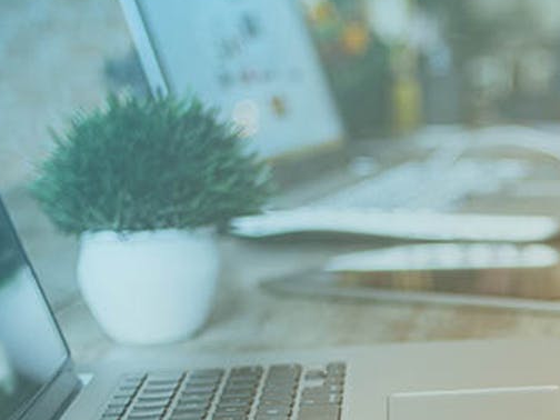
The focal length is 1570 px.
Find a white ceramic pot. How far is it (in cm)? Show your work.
Pixel: (149, 282)
Opposite edges: (77, 283), (216, 279)
Size in pixels = sqrt((216 - 77)**2 + (283 - 279)**2) = 139 px
Real size ~ 6.9 cm
Depth = focal length * real size / size in pixels = 1570 * 6.9 / 139 = 77.9 cm
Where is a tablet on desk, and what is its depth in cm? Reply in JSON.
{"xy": [493, 276], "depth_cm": 86.8}
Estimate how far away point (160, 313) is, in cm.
78.1
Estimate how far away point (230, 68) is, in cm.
101.8
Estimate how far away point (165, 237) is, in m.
0.772
